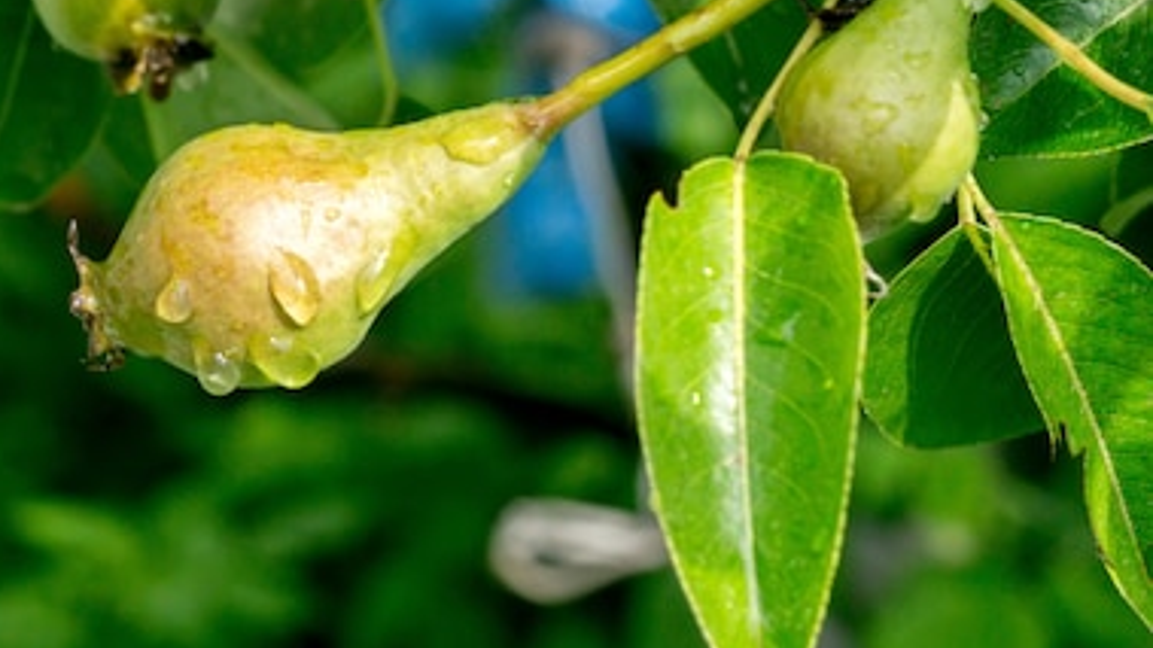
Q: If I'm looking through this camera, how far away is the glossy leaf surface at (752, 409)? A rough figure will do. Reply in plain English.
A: Seen from the camera, the glossy leaf surface at (752, 409) lies at a depth of 367 millimetres.
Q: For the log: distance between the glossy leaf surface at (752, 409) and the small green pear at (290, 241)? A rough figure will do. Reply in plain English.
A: A string stretched from the glossy leaf surface at (752, 409) to the small green pear at (290, 241) would measure 48 millimetres.
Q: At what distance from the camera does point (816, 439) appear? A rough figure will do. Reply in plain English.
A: Point (816, 439) lies at roughly 364 millimetres from the camera.
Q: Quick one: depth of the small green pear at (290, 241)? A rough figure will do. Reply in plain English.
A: In camera coordinates, the small green pear at (290, 241) has a depth of 383 millimetres.
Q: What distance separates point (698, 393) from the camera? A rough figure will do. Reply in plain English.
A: The camera is separated from point (698, 393) by 368 millimetres.
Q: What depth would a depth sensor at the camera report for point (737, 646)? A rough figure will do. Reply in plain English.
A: The image puts point (737, 646) at a depth of 361 millimetres.
